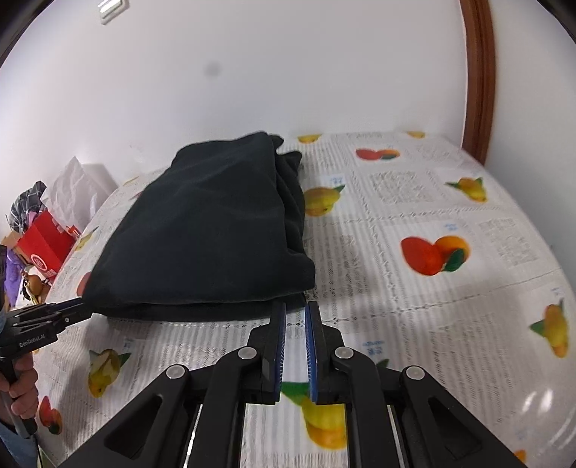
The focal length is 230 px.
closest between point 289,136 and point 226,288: point 226,288
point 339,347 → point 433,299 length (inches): 5
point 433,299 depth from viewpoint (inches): 7
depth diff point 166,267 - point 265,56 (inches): -8
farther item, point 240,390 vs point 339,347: point 339,347
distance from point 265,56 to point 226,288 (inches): 18
